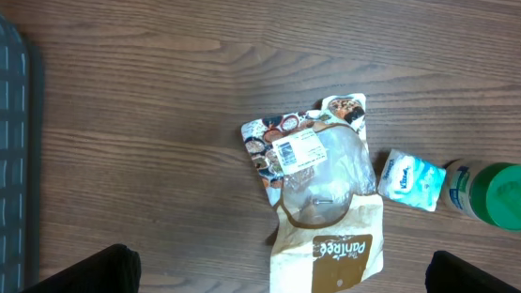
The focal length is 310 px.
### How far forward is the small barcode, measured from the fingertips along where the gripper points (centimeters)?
21.1 centimeters.

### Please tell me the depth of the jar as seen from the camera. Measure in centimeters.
29.3 centimeters.

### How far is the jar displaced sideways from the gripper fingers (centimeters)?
Right: 21.1 centimeters.

